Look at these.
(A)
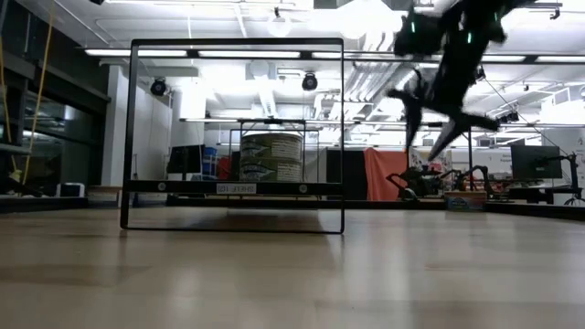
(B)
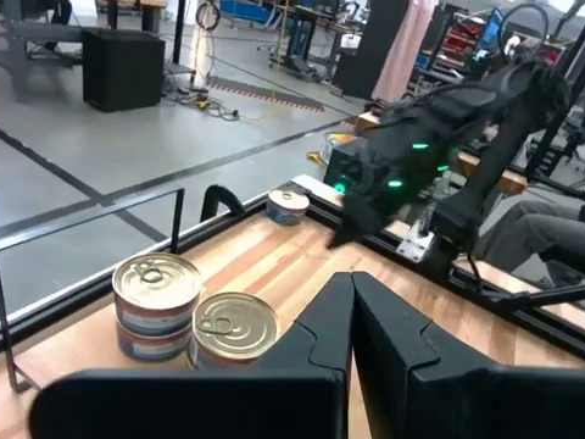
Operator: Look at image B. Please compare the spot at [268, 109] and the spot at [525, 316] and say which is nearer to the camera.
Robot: The spot at [525, 316]
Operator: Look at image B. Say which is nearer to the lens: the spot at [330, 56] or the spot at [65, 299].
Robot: The spot at [65, 299]
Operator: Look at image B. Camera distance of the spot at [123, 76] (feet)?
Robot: 11.4 ft
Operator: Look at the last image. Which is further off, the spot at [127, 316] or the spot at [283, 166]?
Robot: The spot at [283, 166]
